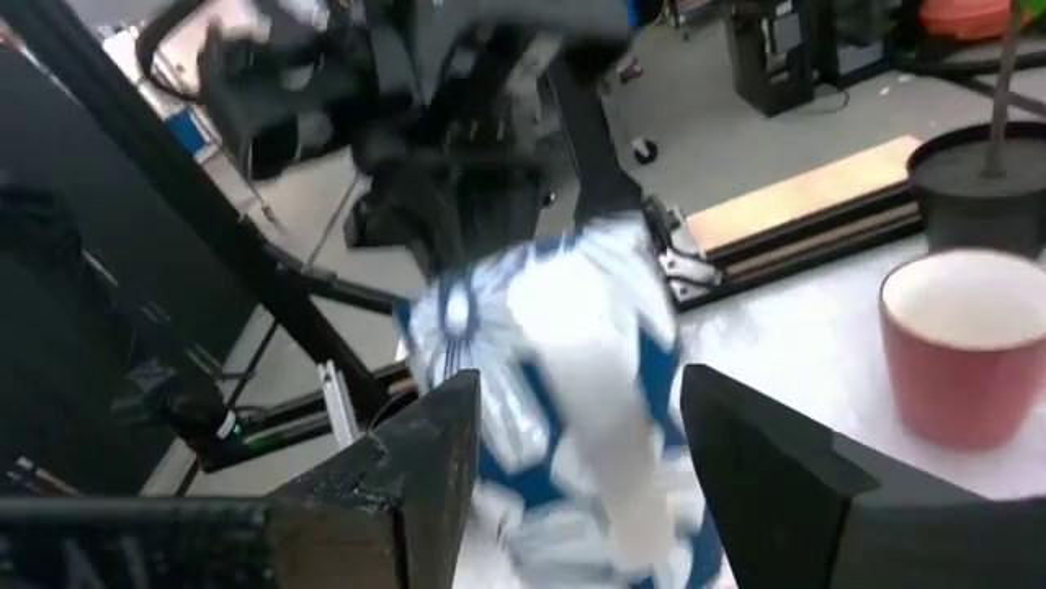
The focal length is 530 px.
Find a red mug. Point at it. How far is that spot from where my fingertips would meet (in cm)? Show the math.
Where the fingertips would meet: pixel (576, 386), depth ≈ 10.9 cm
Red mug: pixel (965, 296), depth ≈ 33.6 cm
Forward = object depth - fingertip depth = 33.6 - 10.9 = 22.7 cm
Right of the fingertips ≈ 27.3 cm
Down from the fingertips ≈ -1.8 cm
Distance = √(forward² + right² + down²) = √(22.7² + 27.3² + (-1.8)²) = 35.6 cm
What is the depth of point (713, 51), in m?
3.302
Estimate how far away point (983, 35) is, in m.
2.123
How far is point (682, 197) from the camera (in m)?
2.254
